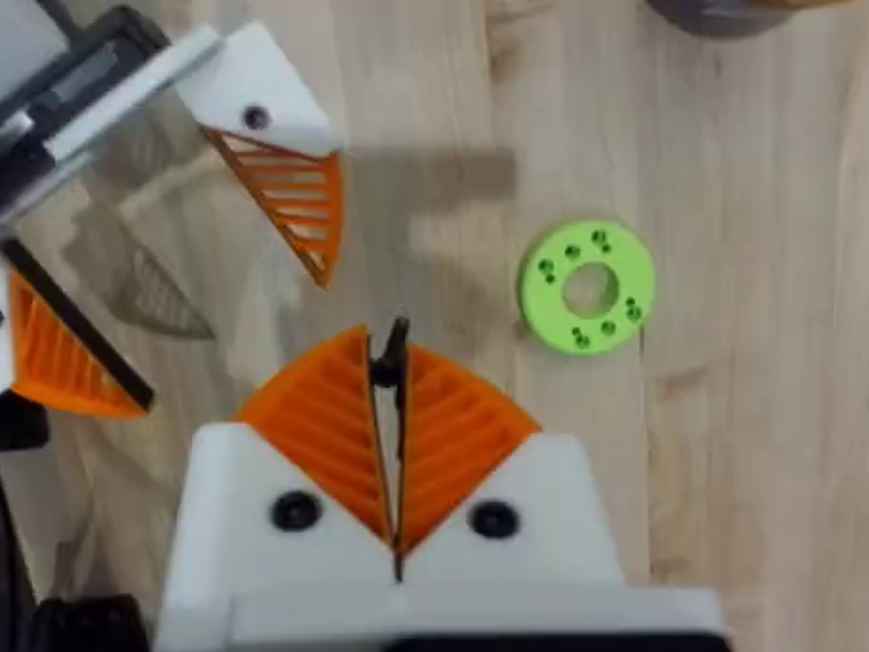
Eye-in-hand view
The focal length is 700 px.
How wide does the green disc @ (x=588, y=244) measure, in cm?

8.8

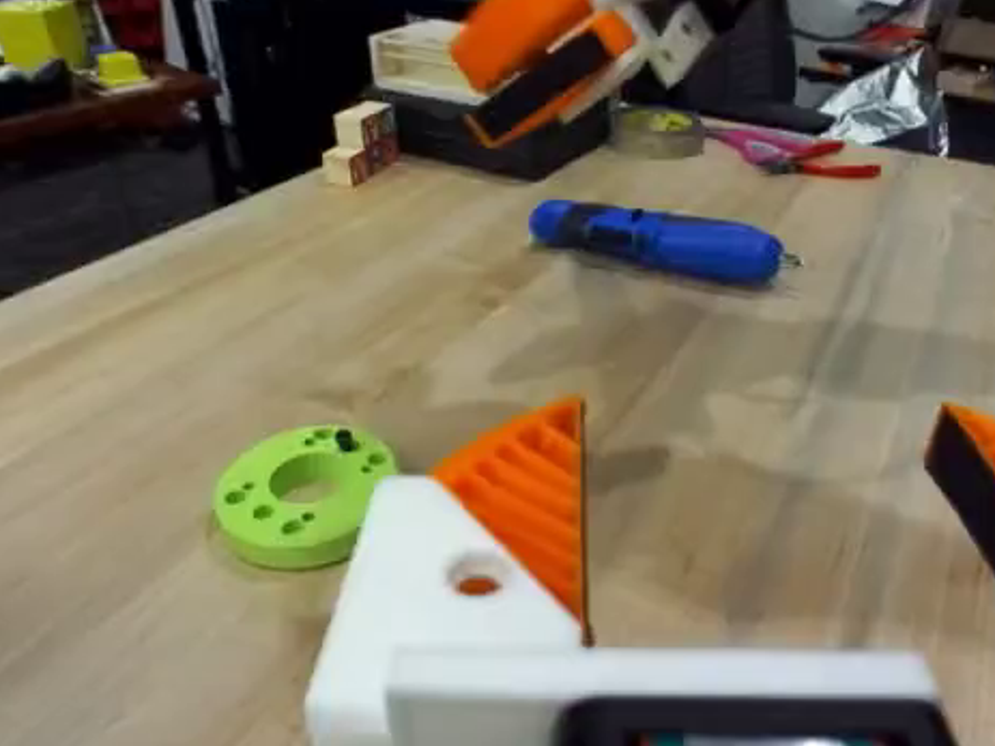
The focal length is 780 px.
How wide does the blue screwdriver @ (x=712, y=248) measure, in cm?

4.3

